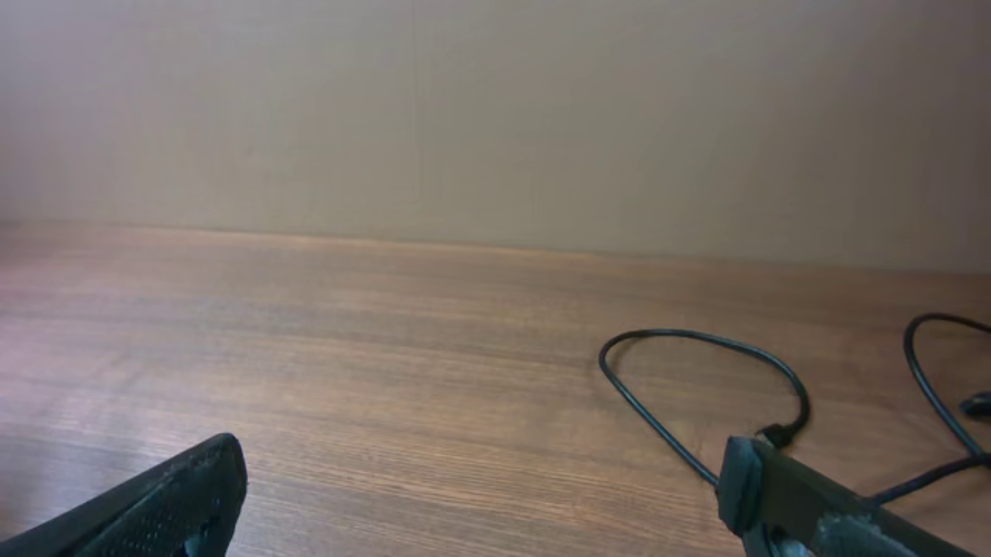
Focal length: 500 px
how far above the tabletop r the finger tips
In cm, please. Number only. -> 18.2
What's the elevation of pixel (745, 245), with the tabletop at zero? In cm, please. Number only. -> 1.6
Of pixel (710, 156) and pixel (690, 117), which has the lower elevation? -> pixel (710, 156)
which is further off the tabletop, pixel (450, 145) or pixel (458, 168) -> pixel (450, 145)
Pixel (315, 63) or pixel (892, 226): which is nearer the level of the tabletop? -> pixel (892, 226)
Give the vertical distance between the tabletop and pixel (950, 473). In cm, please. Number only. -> 0.0
